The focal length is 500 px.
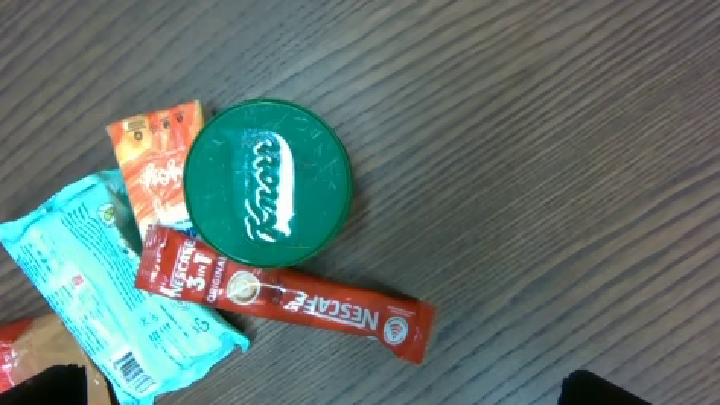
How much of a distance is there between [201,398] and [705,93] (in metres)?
0.323

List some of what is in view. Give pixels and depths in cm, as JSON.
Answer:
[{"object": "teal packet", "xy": [110, 291], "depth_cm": 24.9}, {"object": "red coffee sachet", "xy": [283, 294], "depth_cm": 24.8}, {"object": "green lid", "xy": [265, 183], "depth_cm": 18.9}, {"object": "orange sachet", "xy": [154, 154], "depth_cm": 24.3}]

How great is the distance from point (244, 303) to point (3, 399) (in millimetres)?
175

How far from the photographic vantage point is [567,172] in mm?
275

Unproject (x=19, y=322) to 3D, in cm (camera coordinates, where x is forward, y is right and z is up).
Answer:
(26.6, -19.5, -6.8)

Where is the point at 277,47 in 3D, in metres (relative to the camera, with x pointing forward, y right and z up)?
(0.268, -0.045, 0.084)

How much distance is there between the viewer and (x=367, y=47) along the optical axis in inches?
10.61

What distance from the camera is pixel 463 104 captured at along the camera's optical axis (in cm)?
27.2

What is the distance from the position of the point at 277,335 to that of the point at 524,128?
177mm

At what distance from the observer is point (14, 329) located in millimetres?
258

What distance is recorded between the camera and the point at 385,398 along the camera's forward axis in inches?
10.96

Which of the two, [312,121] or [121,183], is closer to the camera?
[312,121]

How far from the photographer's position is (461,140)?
0.273 meters

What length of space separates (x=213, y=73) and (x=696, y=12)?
25.9cm

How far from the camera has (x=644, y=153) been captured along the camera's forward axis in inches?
10.84

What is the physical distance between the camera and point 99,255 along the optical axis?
247 millimetres

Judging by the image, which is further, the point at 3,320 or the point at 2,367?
the point at 3,320

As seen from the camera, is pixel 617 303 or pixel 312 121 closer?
pixel 312 121
